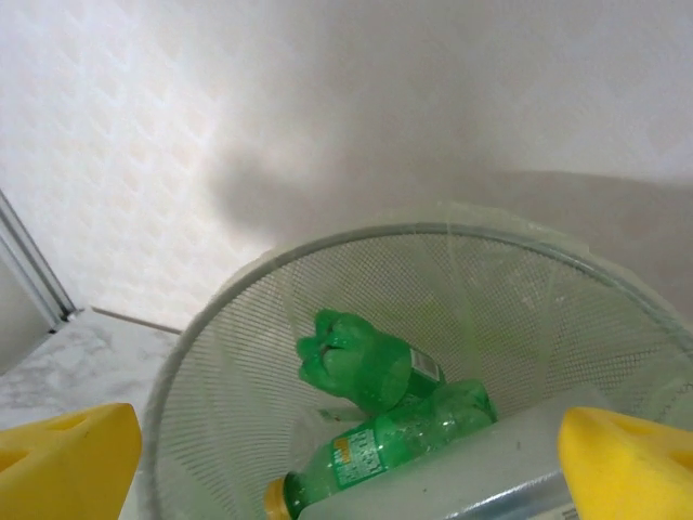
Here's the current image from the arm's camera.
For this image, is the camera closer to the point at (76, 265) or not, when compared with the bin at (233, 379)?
no
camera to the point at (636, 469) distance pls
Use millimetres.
I'd estimate 71 mm.
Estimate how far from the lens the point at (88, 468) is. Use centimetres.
7.6 cm, roughly.
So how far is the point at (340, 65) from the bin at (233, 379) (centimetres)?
Looks like 23.9 cm.
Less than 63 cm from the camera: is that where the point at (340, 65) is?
yes
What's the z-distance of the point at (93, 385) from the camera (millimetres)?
It's about 592 mm away.
